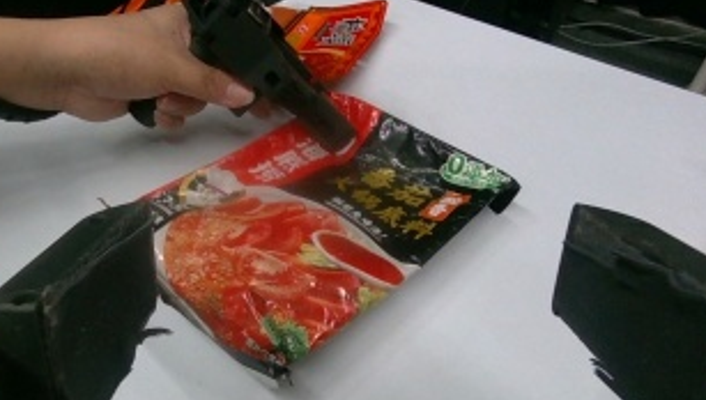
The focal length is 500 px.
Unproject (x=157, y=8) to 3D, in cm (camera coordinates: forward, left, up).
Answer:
(32.2, 13.0, 12.8)

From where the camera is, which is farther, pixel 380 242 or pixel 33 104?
pixel 33 104

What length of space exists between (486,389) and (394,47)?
0.347 m

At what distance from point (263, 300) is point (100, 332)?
0.514 ft

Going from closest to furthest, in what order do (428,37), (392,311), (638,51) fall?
(392,311) → (428,37) → (638,51)

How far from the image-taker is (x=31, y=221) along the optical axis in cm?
30.4

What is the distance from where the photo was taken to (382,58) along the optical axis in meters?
0.473

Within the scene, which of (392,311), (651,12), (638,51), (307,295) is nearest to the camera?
(307,295)

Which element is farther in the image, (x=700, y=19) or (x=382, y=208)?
(x=700, y=19)

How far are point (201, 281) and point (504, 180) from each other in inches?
7.26

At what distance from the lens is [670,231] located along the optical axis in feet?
1.046

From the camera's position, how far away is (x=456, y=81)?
1.460 feet

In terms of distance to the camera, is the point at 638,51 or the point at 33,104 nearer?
the point at 33,104

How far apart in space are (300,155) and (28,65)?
0.176 m

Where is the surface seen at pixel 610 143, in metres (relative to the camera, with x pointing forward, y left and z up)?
(0.383, -0.186, 0.041)

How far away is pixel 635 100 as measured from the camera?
16.91 inches

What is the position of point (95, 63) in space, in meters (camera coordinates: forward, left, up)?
(0.298, 0.161, 0.086)

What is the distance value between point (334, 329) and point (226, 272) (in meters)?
0.059

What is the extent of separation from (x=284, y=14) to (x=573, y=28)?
5.840 feet

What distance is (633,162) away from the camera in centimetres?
36.8

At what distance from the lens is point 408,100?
1.380 ft

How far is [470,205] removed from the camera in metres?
0.296

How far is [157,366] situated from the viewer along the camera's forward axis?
0.237 metres
